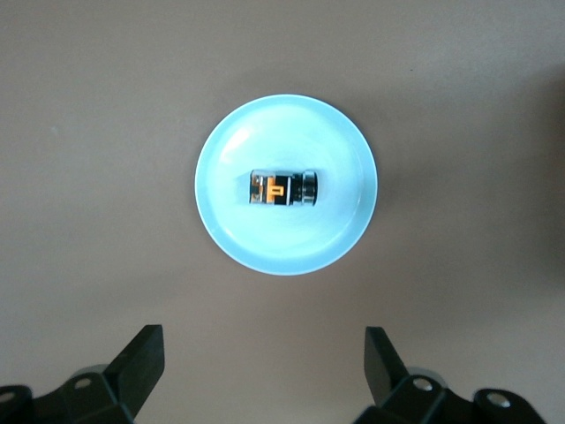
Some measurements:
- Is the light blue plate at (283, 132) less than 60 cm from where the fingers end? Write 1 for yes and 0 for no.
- 1
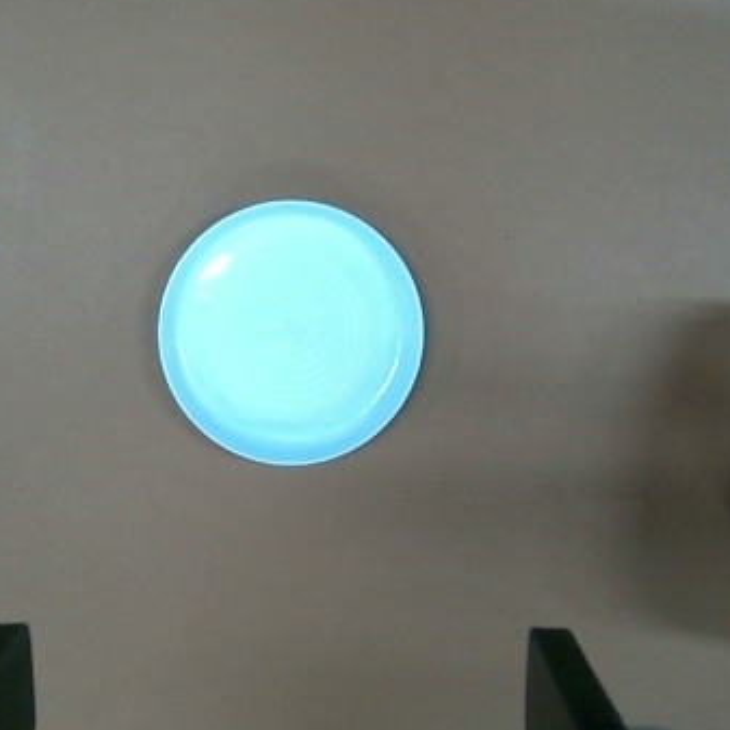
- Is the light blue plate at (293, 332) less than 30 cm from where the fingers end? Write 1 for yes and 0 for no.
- 0
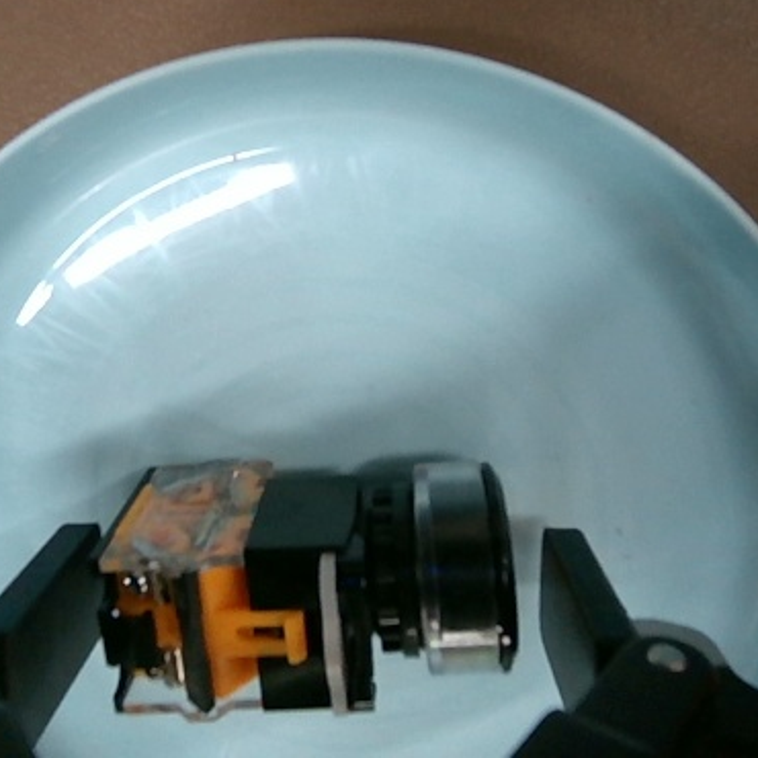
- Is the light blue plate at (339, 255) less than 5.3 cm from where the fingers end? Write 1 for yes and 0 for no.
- 0
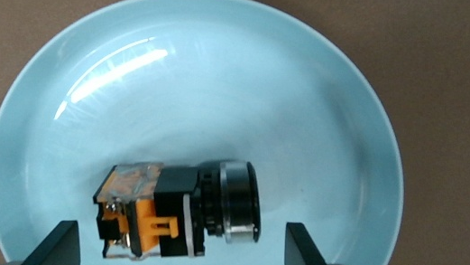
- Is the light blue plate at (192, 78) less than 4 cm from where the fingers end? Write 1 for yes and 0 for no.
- 0
